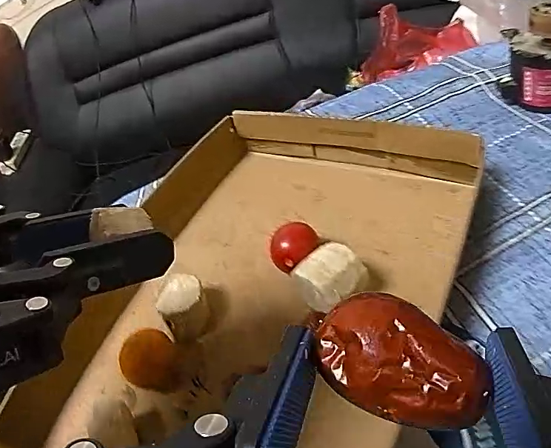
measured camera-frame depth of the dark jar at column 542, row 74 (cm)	29.4
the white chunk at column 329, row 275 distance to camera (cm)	22.7
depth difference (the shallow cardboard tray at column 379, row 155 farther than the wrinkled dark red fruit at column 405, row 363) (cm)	21.5
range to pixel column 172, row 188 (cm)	32.9
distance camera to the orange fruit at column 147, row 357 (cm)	23.1
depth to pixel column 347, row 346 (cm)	10.9
